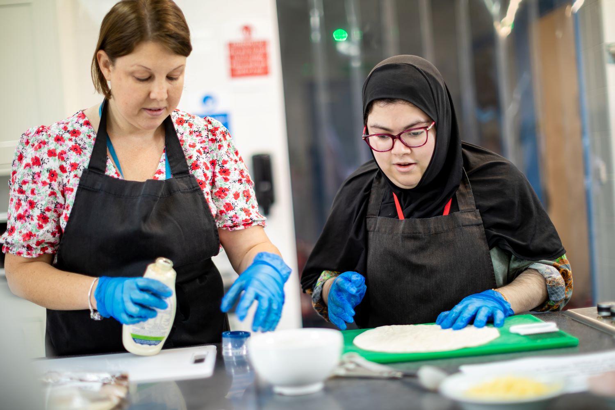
Input: What is the distance between the rolled flatbread dough at [423, 338] and the white plastic squeeze bottle at [158, 324], measured point to point (feet)? Leave out the unit.
Output: 1.6
Input: I'm trying to figure out if the white ceramic bowl at [296, 358] or the rolled flatbread dough is closer to the camera. Which?
Output: white ceramic bowl
Input: Could you check if the white plastic squeeze bottle is closer to the camera than 3 ft? Write 1 for yes and 0 for no.
Output: 0
Input: How far away does the blue latex glove at [260, 290] sit from the point where this was shot (feet)? Leave out the unit.
Output: 5.2
Input: Are the camera and the surface at [146, 34] separated by more than 4 ft? Write 1 for yes and 0 for no.
Output: 1
